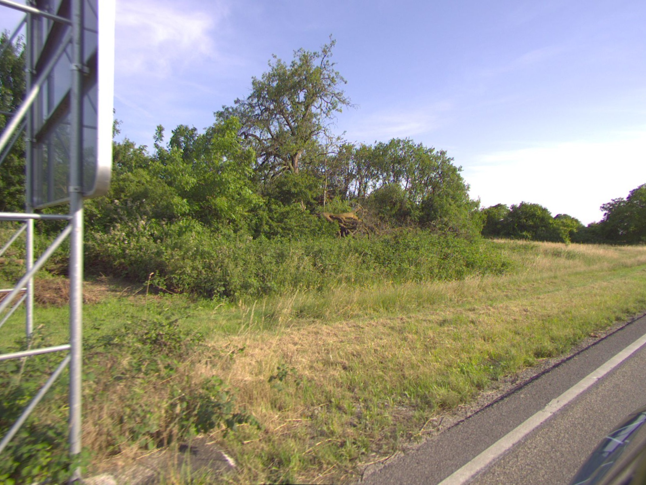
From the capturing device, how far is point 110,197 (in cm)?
1814

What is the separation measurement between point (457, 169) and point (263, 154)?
17.5 metres

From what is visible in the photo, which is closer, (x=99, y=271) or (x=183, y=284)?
(x=183, y=284)

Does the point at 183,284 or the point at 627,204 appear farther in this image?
the point at 627,204

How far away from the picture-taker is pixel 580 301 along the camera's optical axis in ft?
31.4

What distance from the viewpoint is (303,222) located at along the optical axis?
54.1 ft

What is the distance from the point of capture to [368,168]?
118 feet

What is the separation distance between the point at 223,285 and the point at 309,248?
3789 mm

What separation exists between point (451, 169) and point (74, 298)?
1195 inches

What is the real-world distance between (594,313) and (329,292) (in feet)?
17.2

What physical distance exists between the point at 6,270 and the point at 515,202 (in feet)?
275

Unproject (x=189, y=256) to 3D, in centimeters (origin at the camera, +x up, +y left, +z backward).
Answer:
(-33, 346, -1014)

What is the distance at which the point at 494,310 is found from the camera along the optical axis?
8520mm

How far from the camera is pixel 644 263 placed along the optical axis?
28824 millimetres

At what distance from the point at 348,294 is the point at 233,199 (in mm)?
7624

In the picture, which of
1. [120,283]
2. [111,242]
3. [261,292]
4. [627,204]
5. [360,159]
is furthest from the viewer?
[627,204]

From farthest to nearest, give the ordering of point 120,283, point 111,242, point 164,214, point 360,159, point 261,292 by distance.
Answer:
point 360,159
point 164,214
point 111,242
point 120,283
point 261,292

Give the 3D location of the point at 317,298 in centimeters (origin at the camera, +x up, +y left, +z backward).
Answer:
(-122, 13, -916)

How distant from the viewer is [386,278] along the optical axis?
12929mm

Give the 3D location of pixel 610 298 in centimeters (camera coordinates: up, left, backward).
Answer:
(-138, -737, -1087)

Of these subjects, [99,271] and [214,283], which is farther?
[99,271]

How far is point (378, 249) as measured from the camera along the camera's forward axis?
1479 centimetres

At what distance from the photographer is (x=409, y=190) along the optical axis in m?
33.3
